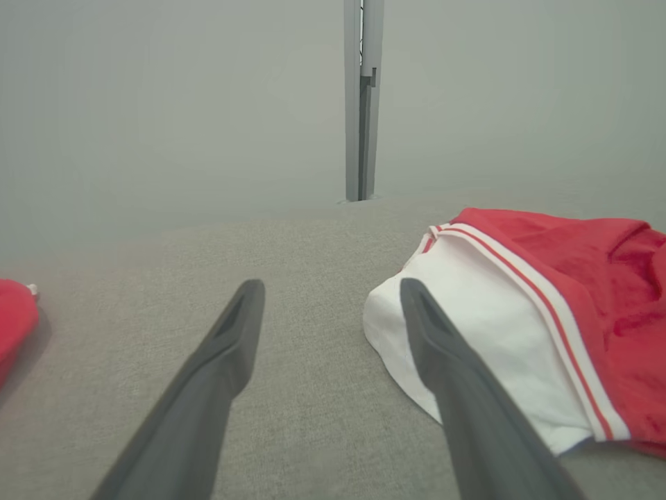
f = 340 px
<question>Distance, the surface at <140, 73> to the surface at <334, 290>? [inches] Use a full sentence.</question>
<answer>In the real scene, the surface at <140, 73> and the surface at <334, 290> are separated by 22.0 inches, point to point.</answer>
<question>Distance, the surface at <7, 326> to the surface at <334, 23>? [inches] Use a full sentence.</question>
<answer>In the real scene, the surface at <7, 326> and the surface at <334, 23> are separated by 25.1 inches, point to point.</answer>
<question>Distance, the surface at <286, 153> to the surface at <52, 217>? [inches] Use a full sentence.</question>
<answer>In the real scene, the surface at <286, 153> and the surface at <52, 217> are separated by 18.8 inches, point to point.</answer>
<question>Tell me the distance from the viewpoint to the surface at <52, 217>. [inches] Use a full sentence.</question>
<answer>In camera coordinates, the surface at <52, 217> has a depth of 26.3 inches.</answer>
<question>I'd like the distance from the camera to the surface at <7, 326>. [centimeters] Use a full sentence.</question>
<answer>Measured from the camera, the surface at <7, 326> is 22.5 centimeters away.</answer>
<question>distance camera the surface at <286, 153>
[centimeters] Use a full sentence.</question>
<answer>The surface at <286, 153> sits 70.7 centimeters from the camera.</answer>
